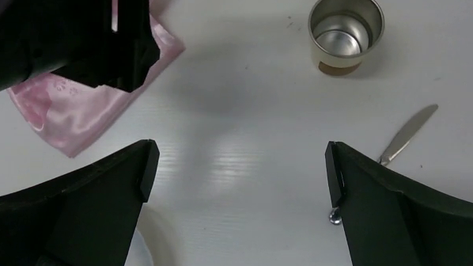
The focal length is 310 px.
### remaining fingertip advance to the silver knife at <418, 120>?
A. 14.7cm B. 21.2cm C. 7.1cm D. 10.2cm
A.

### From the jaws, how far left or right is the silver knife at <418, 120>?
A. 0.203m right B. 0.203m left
A.

